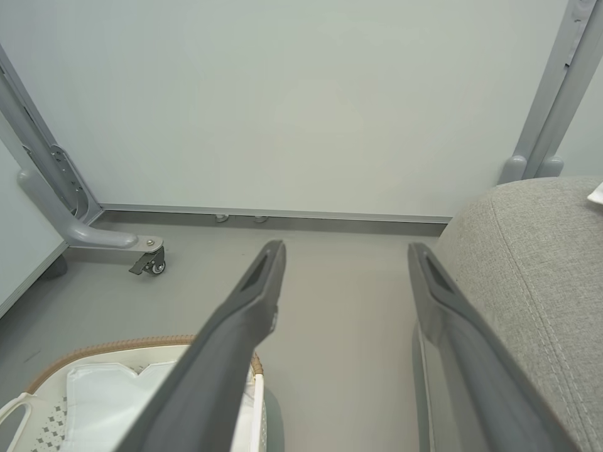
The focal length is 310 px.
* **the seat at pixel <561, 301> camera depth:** 20 cm
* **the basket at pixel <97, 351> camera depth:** 43 cm
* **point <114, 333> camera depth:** 62 cm
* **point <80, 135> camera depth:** 68 cm
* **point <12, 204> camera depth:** 60 cm
